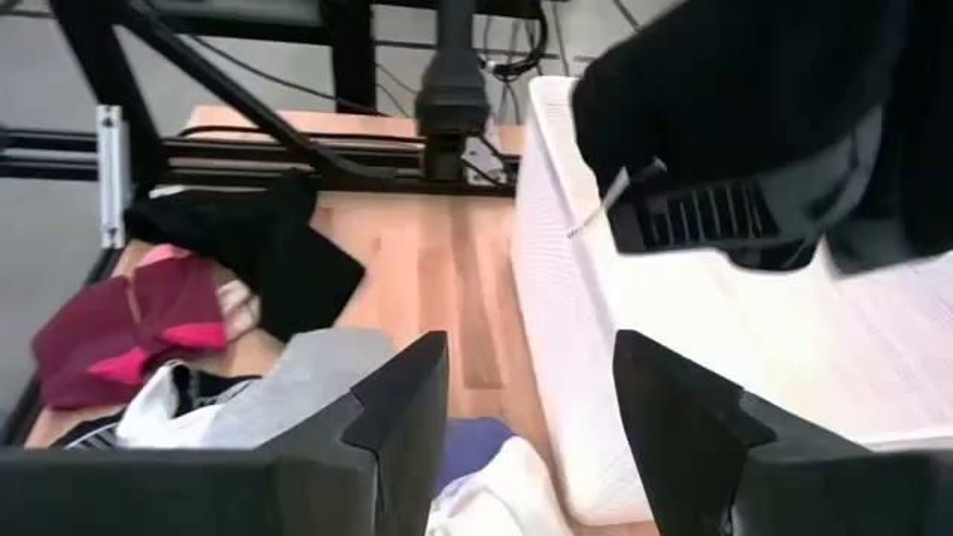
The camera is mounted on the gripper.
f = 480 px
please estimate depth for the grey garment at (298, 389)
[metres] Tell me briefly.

Somewhere near 0.35 metres.

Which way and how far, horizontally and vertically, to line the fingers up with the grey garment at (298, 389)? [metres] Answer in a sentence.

I'd say 0.15 metres left and 0.15 metres down.

